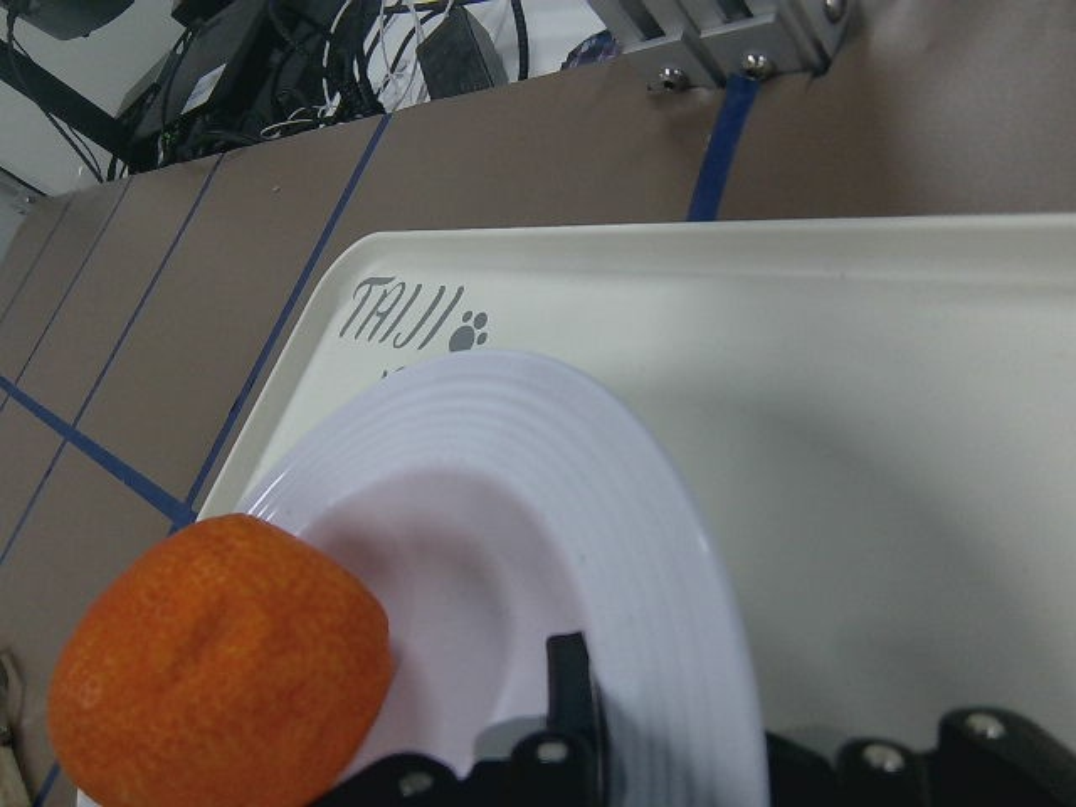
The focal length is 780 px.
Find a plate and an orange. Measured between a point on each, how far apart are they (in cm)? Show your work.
Plate: pixel (498, 500), depth ≈ 15.0 cm
Orange: pixel (222, 680), depth ≈ 14.6 cm
Difference across the image ≈ 6.2 cm
Depth difference = 15.0 - 14.6 = 0.4 cm
Total distance = √(difference across the image² + depth difference²) = √(6.2² + 0.4²) = 6.2 cm
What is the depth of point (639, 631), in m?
0.116
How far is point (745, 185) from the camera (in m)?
0.229
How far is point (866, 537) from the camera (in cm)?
16.3
